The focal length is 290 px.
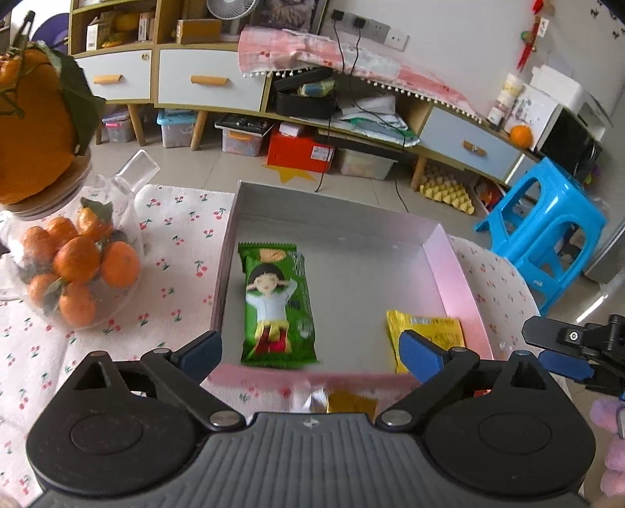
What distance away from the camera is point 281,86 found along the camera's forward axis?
0.766 metres

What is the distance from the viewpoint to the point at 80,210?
16.0 cm

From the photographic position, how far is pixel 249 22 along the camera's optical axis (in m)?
0.768

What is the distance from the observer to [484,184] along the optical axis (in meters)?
1.261

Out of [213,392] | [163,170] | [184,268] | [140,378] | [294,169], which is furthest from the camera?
[294,169]

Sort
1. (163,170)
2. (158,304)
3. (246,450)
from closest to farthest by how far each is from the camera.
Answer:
(246,450) → (158,304) → (163,170)

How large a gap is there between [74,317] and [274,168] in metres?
0.894

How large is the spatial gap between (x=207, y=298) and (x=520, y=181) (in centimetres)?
112.4

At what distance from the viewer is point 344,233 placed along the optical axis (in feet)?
1.125

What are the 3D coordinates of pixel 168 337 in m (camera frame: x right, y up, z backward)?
(-0.114, -0.058, -0.210)

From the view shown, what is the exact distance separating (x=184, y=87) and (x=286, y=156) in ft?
1.418

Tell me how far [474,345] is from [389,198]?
85.2cm

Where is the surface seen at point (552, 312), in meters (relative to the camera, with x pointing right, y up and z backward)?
(1.104, -0.210, -0.968)

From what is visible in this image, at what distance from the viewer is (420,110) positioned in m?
0.864

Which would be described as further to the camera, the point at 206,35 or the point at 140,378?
the point at 206,35

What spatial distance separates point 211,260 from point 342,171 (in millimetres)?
884

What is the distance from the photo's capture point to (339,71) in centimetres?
73.9

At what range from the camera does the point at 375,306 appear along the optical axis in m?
0.288

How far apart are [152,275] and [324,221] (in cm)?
19.5

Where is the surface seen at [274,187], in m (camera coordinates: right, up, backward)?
(-0.037, 0.081, -0.294)

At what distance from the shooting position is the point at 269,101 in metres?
0.832

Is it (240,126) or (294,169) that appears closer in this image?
(240,126)

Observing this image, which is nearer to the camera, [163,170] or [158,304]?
[158,304]
